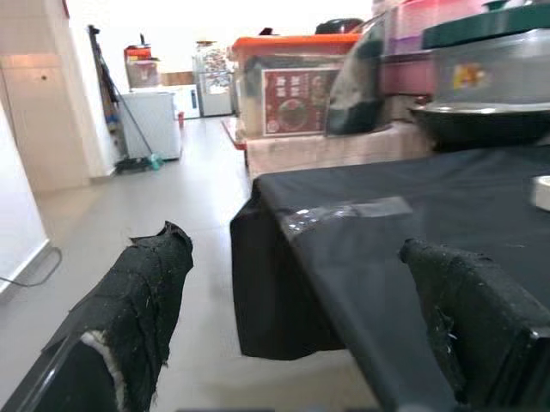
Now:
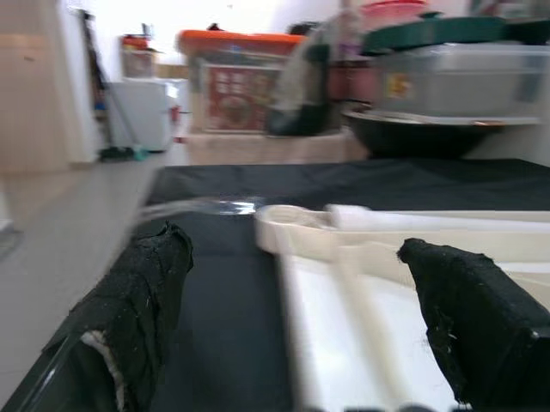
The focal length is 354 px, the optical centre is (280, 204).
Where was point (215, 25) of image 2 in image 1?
[267, 29]
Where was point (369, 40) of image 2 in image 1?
[435, 34]
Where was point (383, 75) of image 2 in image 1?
[450, 66]
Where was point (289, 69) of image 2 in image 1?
[345, 68]
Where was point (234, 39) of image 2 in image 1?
[290, 42]
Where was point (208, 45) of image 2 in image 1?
[265, 50]
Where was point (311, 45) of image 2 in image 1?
[365, 43]
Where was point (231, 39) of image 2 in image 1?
[287, 43]
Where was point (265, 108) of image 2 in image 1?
[323, 108]
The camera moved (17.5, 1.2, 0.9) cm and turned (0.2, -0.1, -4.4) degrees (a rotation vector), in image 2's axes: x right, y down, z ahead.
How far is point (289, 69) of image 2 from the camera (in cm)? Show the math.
In image 1: (345, 68)
Lens distortion: small
Corrected for the turn = (345, 68) rotated by (-0.2, 0.1, 4.4) degrees = (356, 75)
Parallax in x = 356 - 289 = 67 px
Pixels from centre = 356 - 280 = 76 px
Depth = (focal length * move right - pixels from centre * move ahead) / parallax = (354 * 17.5 - 76 * 0.9) / 67 = (6195 - 68.4) / 67 = 6126.6 / 67 = 91.4 cm
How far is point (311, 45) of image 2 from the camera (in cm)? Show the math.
In image 1: (365, 43)
Lens distortion: small
Corrected for the turn = (365, 43) rotated by (-0.2, 0.1, 4.4) degrees = (378, 51)
Parallax in x = 378 - 311 = 67 px
Pixels from centre = 378 - 280 = 98 px
Depth = (focal length * move right - pixels from centre * move ahead) / parallax = (354 * 17.5 - 98 * 0.9) / 67 = (6195 - 88.2) / 67 = 6106.8 / 67 = 91.1 cm
